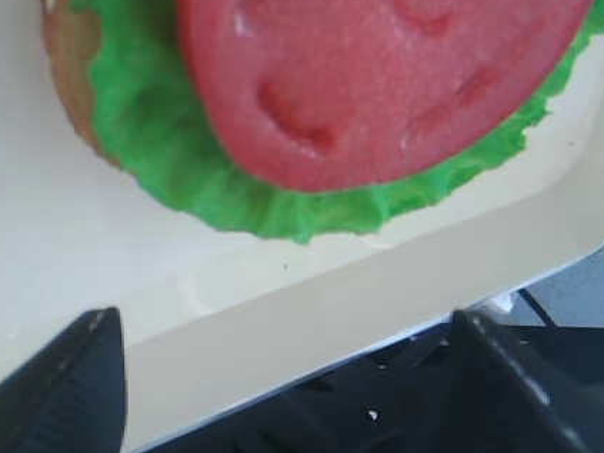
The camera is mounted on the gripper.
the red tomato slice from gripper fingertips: 6cm
